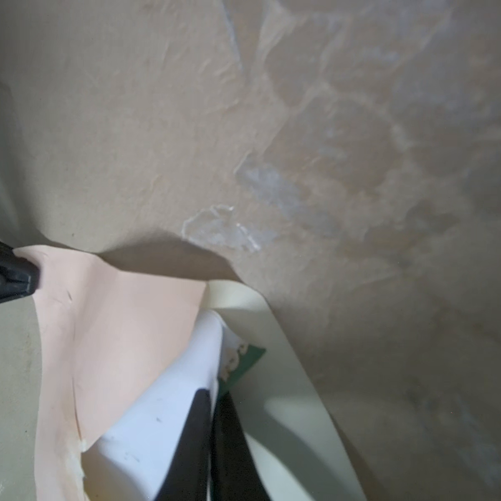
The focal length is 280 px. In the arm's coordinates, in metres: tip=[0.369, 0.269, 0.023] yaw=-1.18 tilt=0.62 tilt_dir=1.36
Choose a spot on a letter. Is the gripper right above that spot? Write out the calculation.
Letter: at (158, 416)
Spot straight below the gripper: (216, 399)
Offset right in the image ≈ -0.025 m
Offset up in the image ≈ -0.014 m
Image right, in the arm's axes = (cos(yaw), sin(yaw)) = (cos(-1.18), sin(-1.18)) = (0.381, -0.925)
Image up, in the arm's axes = (-sin(yaw), cos(yaw)) = (0.925, 0.381)
Move = offset right × image right + offset up × image up = -0.025 × (0.381, -0.925) + (-0.014) × (0.925, 0.381) = (-0.022, 0.018) m
New position = tip + move = (0.369, 0.269) + (-0.022, 0.018) = (0.347, 0.287) m
Distance to move = √((-0.022)² + 0.018²) = 0.028 m
Lined up (within 0.02 m)? 0.028 ≥ 0.02, so no
